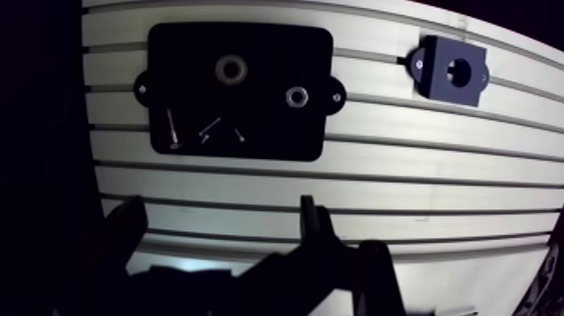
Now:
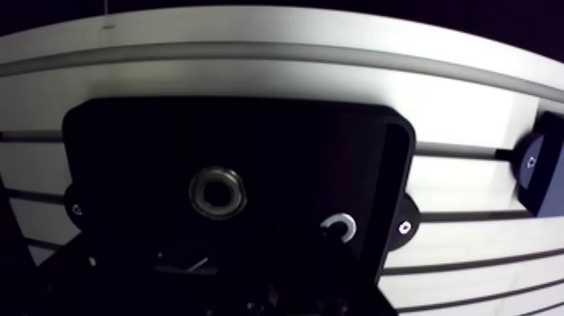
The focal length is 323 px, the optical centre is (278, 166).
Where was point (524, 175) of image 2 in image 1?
[415, 72]
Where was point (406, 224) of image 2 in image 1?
[337, 95]
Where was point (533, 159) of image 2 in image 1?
[420, 62]
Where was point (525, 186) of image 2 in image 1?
[419, 81]
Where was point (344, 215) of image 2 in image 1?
[300, 88]
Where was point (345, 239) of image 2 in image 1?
[301, 104]
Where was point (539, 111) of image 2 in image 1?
[421, 35]
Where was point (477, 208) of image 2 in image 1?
[387, 94]
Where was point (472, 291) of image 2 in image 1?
[401, 167]
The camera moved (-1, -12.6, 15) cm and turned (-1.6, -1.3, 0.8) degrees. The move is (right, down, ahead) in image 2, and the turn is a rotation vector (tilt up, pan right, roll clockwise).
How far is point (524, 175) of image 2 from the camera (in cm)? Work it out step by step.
Same point in image 1: (415, 72)
Lens distortion: too large to triangulate
Depth by eye ≈ 17.9 cm
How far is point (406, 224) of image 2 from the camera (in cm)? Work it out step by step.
Same point in image 1: (337, 95)
Lens distortion: too large to triangulate
Depth by eye ≈ 19.3 cm
